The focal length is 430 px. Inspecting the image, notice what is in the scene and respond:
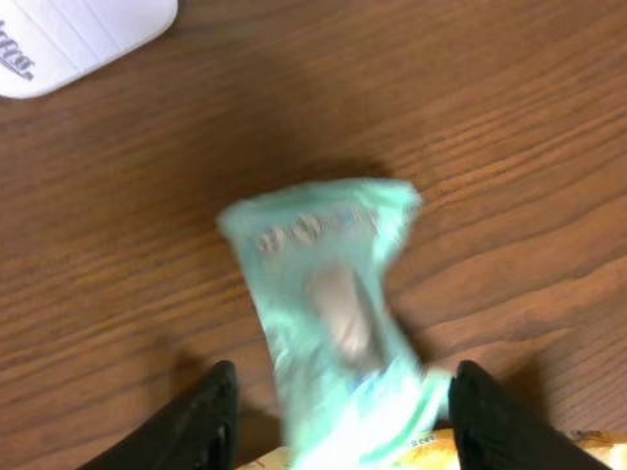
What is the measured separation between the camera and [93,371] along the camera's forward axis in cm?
18.4

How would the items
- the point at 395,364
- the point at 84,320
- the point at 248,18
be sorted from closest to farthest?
the point at 395,364
the point at 84,320
the point at 248,18

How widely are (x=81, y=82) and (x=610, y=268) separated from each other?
26.6cm

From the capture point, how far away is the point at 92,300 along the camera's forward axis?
0.19 meters

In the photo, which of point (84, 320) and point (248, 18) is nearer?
point (84, 320)

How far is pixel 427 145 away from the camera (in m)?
0.20

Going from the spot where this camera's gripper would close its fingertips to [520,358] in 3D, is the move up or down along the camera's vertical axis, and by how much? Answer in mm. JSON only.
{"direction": "down", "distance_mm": 24}

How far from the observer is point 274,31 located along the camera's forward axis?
8.11 inches

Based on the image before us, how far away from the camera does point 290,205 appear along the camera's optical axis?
0.535 feet

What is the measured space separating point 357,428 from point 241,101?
0.493 ft

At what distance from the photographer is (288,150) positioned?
199 mm

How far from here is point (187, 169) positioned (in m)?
0.20

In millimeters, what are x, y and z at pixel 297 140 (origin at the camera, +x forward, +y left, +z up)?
(200, 7, 44)

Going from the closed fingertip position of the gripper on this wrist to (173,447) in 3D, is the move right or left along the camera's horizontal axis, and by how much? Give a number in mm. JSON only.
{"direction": "left", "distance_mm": 25}

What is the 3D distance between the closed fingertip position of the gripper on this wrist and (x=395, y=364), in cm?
6.4

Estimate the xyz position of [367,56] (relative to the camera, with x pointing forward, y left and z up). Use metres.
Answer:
(0.206, -0.027, 0.087)

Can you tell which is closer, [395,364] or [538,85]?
[395,364]

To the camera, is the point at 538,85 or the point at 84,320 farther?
the point at 538,85

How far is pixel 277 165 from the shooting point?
0.20 metres

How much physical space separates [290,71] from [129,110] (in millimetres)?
76

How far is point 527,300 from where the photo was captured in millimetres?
194

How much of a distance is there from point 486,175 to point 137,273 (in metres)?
0.17

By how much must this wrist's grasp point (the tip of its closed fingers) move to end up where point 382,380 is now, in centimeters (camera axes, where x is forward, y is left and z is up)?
(5.6, -2.0, -1.9)

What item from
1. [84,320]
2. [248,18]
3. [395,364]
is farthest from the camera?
[248,18]

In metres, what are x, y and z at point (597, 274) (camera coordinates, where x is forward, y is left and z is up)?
(0.197, -0.139, -0.019)

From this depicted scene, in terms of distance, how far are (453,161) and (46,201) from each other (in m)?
0.19

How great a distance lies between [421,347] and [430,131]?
103 millimetres
